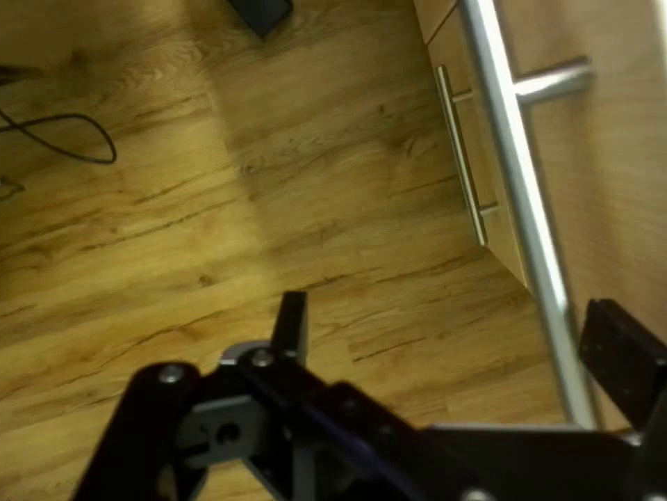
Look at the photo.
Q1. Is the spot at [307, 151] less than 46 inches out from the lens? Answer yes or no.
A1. yes

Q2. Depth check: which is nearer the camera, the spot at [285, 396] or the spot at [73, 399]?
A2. spot at [285, 396]

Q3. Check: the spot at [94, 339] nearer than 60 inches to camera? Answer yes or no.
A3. yes

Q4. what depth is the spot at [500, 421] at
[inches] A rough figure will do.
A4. 39

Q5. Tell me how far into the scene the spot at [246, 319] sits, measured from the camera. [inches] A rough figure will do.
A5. 39

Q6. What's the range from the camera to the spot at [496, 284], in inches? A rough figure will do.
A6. 37

